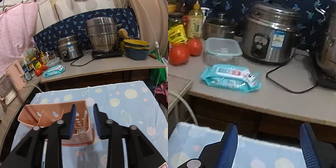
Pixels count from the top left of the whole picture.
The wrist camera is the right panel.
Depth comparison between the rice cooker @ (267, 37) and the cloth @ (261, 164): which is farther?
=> the rice cooker
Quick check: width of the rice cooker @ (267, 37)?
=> 23.8 cm
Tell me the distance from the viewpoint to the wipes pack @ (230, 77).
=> 62.7 cm
